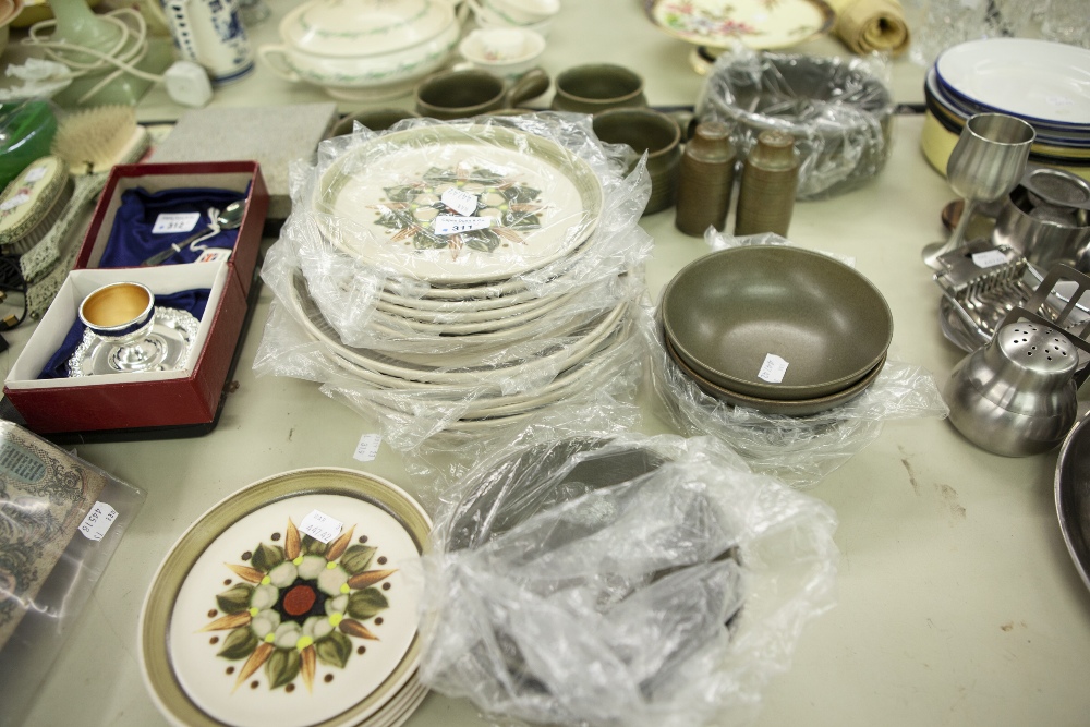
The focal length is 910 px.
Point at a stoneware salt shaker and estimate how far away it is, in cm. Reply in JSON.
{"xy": [705, 180], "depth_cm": 71.4}
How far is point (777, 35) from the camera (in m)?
0.927
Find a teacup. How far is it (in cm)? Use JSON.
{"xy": [475, 93], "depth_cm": 84.1}
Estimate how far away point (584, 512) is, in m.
0.502
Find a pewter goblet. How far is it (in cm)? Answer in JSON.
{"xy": [983, 169], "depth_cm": 64.1}
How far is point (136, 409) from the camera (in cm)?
57.9
